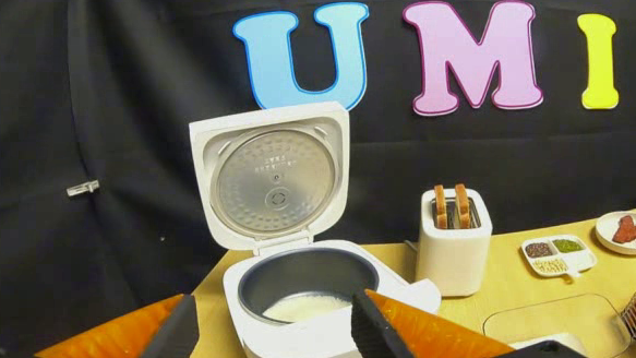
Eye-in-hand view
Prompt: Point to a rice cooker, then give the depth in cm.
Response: (307,335), 33 centimeters

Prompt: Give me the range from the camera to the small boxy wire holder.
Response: I don't see any small boxy wire holder in this image.

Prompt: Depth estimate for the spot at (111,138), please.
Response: About 85 centimeters.

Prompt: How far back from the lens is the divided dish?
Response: Maybe 61 centimeters.

